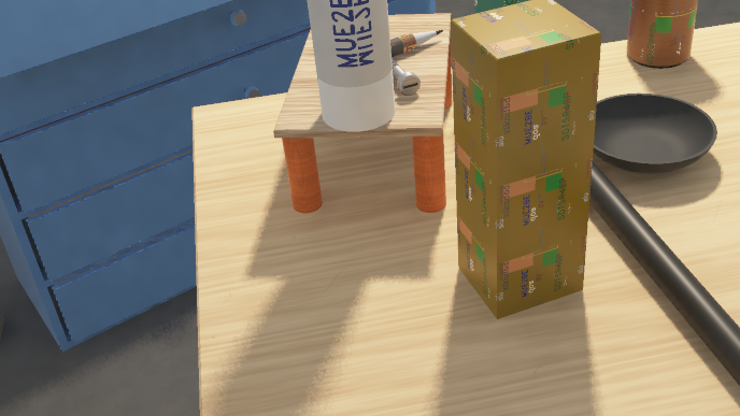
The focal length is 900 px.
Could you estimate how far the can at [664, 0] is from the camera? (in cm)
Approximately 88.1 centimeters
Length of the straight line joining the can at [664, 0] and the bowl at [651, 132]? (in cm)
Approximately 15.0 centimeters
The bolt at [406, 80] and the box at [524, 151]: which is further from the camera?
The bolt
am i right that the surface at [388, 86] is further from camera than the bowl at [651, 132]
No
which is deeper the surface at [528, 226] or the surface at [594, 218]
The surface at [594, 218]
